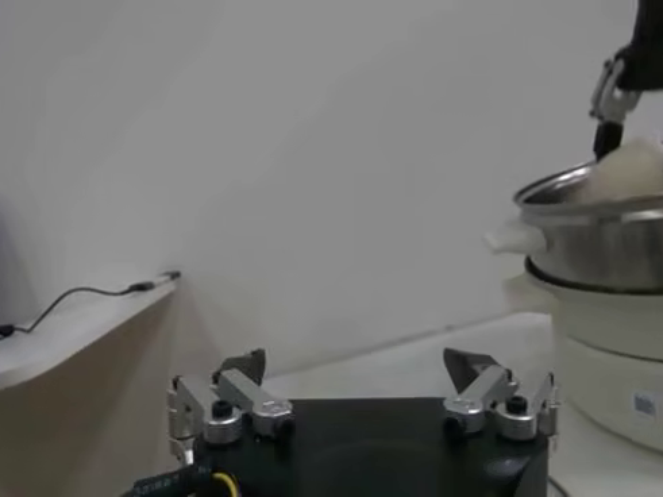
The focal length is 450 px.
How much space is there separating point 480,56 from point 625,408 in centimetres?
51.9

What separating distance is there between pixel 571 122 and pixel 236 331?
63.6 cm

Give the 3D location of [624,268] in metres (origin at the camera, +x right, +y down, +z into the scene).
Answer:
(0.218, 0.015, 0.330)

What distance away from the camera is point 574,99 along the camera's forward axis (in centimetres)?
66.7

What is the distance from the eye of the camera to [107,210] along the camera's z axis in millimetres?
758

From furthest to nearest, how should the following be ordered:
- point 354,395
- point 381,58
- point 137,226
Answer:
point 137,226 > point 381,58 > point 354,395

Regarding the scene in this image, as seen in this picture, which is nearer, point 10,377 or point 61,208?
point 10,377

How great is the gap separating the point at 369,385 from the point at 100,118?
0.607m

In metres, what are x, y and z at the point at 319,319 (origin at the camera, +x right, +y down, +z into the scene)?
(-0.021, 0.122, 0.767)

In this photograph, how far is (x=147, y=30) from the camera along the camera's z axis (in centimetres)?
70.4

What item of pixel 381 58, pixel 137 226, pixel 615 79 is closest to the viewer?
pixel 615 79

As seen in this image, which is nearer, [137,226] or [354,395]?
[354,395]

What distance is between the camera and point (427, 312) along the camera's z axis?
0.750 m

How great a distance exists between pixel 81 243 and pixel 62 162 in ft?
0.459

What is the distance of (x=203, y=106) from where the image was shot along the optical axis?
717 mm

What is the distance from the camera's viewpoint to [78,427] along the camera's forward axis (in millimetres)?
829

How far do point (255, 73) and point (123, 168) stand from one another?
0.272m

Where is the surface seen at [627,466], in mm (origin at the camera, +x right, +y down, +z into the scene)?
(240, 177, 357)

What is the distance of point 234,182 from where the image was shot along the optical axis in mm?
735

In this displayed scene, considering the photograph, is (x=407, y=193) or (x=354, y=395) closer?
(x=354, y=395)

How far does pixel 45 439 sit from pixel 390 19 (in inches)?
38.09

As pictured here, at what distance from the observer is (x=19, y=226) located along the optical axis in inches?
30.42

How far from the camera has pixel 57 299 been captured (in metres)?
0.761
